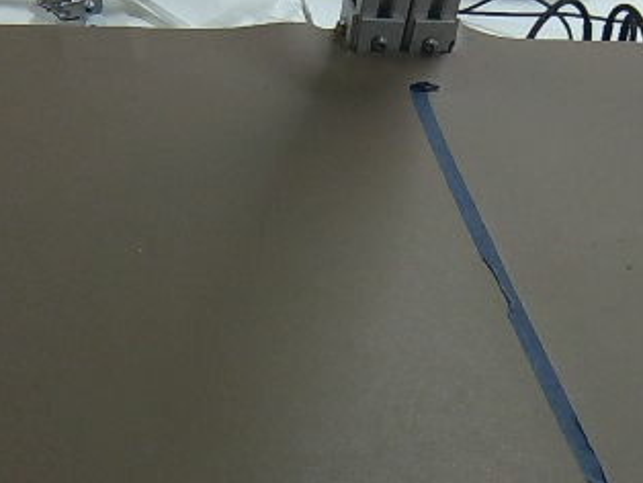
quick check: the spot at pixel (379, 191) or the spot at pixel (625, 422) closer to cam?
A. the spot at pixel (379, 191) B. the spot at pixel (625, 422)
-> B.
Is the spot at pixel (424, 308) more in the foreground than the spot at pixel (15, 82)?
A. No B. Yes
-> B.
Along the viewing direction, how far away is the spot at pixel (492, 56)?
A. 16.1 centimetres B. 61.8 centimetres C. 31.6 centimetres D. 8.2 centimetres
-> B.
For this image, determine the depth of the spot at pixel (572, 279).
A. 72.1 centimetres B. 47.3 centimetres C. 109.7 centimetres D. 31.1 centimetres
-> B.
